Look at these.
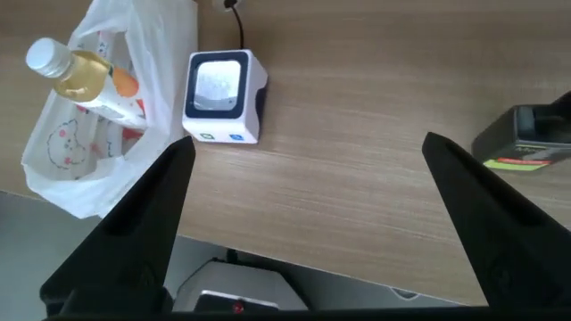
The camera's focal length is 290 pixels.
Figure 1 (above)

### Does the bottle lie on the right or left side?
left

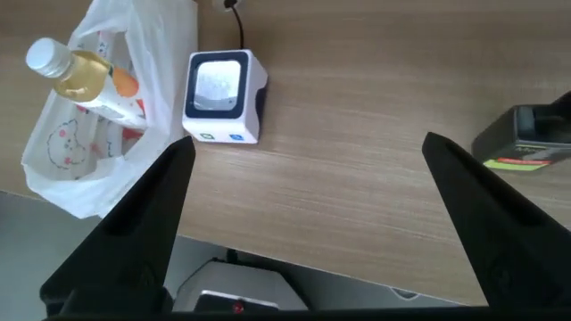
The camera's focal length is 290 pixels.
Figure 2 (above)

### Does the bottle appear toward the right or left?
left

